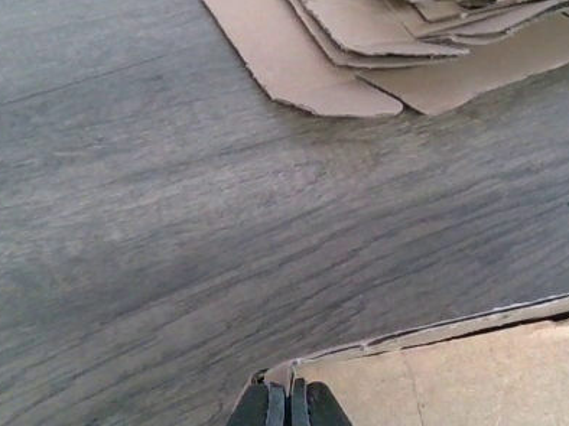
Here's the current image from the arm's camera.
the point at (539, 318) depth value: 125 mm.
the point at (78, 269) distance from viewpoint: 256 mm.
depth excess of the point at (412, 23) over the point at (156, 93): 51 mm.
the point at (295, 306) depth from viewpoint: 262 mm.
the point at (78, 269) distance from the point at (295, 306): 100 mm.
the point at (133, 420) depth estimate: 227 mm.
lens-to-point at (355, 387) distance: 109 mm.
